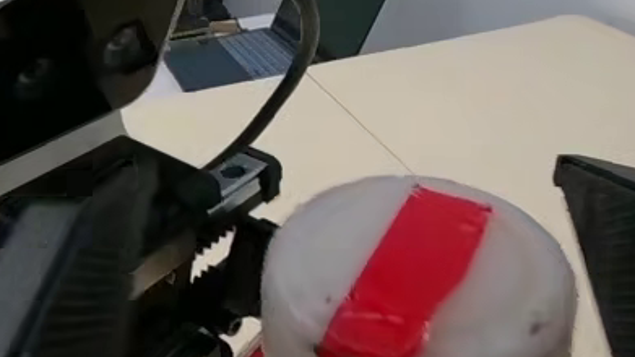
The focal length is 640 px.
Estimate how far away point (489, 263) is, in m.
0.08
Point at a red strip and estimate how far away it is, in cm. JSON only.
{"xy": [367, 352], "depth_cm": 6.6}
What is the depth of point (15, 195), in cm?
12.8
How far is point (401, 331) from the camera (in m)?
0.07
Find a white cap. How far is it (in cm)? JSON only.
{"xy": [418, 296], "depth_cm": 7.1}
